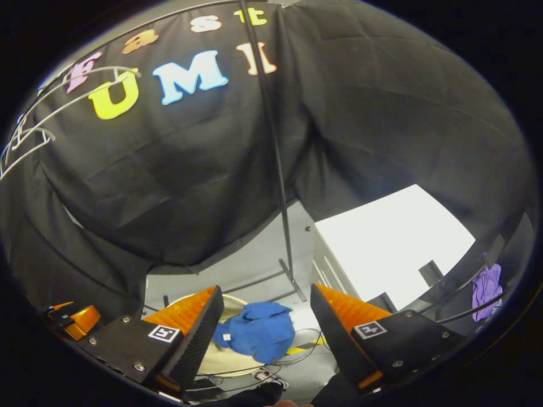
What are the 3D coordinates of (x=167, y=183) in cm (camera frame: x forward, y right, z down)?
(85.3, -55.4, -12.6)

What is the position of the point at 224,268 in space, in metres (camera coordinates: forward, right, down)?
(1.125, -0.317, 0.501)

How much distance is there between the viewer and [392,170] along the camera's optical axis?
2.136ft

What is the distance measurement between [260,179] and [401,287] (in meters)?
0.948

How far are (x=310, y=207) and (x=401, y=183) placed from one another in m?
0.765

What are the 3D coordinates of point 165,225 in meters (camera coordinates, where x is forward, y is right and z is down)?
(0.963, -0.645, 0.152)

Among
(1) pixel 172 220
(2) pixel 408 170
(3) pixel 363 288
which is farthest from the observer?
(1) pixel 172 220

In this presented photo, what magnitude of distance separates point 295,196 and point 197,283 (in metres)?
1.036

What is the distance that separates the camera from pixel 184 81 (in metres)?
0.612

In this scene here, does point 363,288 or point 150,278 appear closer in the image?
point 363,288

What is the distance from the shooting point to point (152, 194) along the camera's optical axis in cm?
84.1

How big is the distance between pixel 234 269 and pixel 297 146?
977mm

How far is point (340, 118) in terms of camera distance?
0.765 metres

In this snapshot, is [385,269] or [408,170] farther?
[408,170]

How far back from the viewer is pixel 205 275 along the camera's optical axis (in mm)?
1118

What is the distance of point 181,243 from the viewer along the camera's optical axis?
42.55 inches

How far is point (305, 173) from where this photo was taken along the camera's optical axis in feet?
4.065

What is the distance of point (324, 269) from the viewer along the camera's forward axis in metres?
0.556

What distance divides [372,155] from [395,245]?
1.651ft

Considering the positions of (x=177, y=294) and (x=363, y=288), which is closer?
(x=363, y=288)

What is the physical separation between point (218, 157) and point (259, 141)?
249 mm

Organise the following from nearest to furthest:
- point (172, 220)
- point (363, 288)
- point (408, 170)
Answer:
1. point (363, 288)
2. point (408, 170)
3. point (172, 220)

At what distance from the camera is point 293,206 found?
55.64 inches
